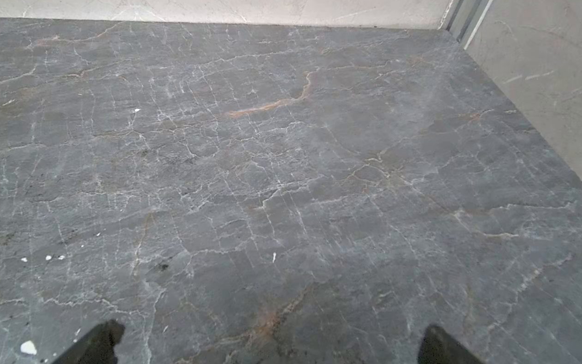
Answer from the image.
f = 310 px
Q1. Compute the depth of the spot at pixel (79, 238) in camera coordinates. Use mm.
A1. 192 mm

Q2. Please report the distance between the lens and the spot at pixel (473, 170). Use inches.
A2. 10.4 in

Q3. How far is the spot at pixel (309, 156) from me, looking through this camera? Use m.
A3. 0.254 m

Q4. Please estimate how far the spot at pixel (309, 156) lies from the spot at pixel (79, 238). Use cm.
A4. 17.0 cm

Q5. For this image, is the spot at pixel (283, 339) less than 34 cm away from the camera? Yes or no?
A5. yes

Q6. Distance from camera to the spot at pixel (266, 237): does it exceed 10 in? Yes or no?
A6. no

